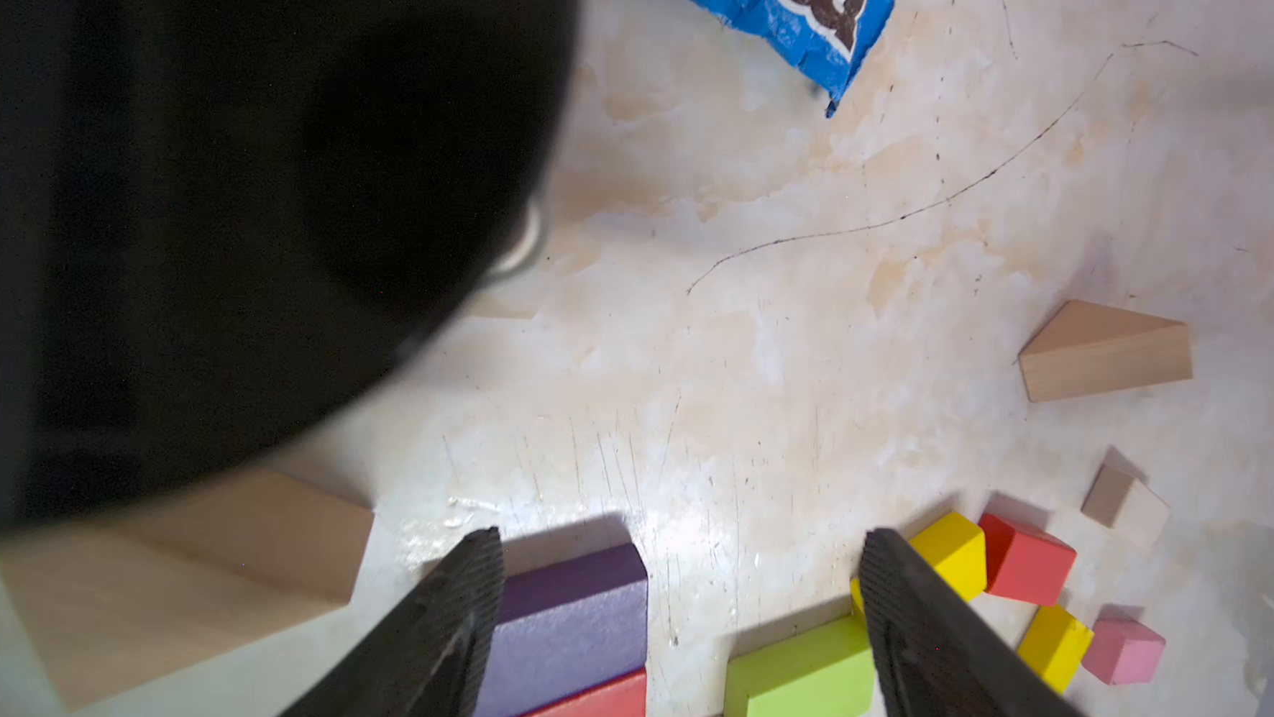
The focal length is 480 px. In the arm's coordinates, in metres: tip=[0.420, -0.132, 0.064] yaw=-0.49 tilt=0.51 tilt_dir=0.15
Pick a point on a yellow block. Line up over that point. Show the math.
Yellow block: at (1055, 641)
Spot straight below the gripper: (601, 442)
Gap right in the image ≈ 0.238 m
Gap up in the image ≈ -0.151 m
Image right, in the arm's axes = (cos(yaw), sin(yaw)) = (cos(-0.49), sin(-0.49)) = (0.882, -0.471)
Image up, in the arm's axes = (-sin(yaw), cos(yaw)) = (0.471, 0.882)
Move = gap right · image right + gap up · image up = 0.238 · (0.882, -0.471) + (-0.151) · (0.471, 0.882) = (0.139, -0.245) m
Target = tip + move = (0.420, -0.132) + (0.139, -0.245) = (0.559, -0.377) m
Length of the move = √(0.139² + (-0.245)²) = 0.282 m
Already lined up (within 0.02 m)? 0.282 ≥ 0.02, so no
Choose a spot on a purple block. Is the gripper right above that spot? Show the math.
Purple block: at (571, 620)
Spot straight below the gripper: (601, 442)
Gap right in the image ≈ -0.013 m
Gap up in the image ≈ -0.041 m
Image right, in the arm's axes = (cos(yaw), sin(yaw)) = (cos(-0.49), sin(-0.49)) = (0.882, -0.471)
Image up, in the arm's axes = (-sin(yaw), cos(yaw)) = (0.471, 0.882)
Move = gap right · image right + gap up · image up = -0.013 · (0.882, -0.471) + (-0.041) · (0.471, 0.882) = (-0.031, -0.030) m
Target = tip + move = (0.420, -0.132) + (-0.031, -0.030) = (0.389, -0.162) m
Length of the move = √((-0.031)² + (-0.030)²) = 0.043 m
Lined up (within 0.02 m)? 0.043 ≥ 0.02, so no
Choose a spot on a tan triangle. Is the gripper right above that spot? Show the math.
Tan triangle: at (1084, 324)
Spot straight below the gripper: (601, 442)
Gap right in the image ≈ 0.216 m
Gap up in the image ≈ 0.014 m
Image right, in the arm's axes = (cos(yaw), sin(yaw)) = (cos(-0.49), sin(-0.49)) = (0.882, -0.471)
Image up, in the arm's axes = (-sin(yaw), cos(yaw)) = (0.471, 0.882)
Move = gap right · image right + gap up · image up = 0.216 · (0.882, -0.471) + 0.014 · (0.471, 0.882) = (0.197, -0.089) m
Target = tip + move = (0.420, -0.132) + (0.197, -0.089) = (0.617, -0.221) m
Length of the move = √(0.197² + (-0.089)²) = 0.216 m
Lined up (within 0.02 m)? 0.216 ≥ 0.02, so no
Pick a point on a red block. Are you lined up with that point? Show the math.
Red block: at (1027, 558)
Spot straight below the gripper: (601, 442)
Gap right in the image ≈ 0.194 m
Gap up in the image ≈ -0.088 m
Image right, in the arm's axes = (cos(yaw), sin(yaw)) = (cos(-0.49), sin(-0.49)) = (0.882, -0.471)
Image up, in the arm's axes = (-sin(yaw), cos(yaw)) = (0.471, 0.882)
Move = gap right · image right + gap up · image up = 0.194 · (0.882, -0.471) + (-0.088) · (0.471, 0.882) = (0.130, -0.169) m
Target = tip + move = (0.420, -0.132) + (0.130, -0.169) = (0.550, -0.301) m
Length of the move = √(0.130² + (-0.169)²) = 0.213 m
Lined up (within 0.02 m)? 0.213 ≥ 0.02, so no
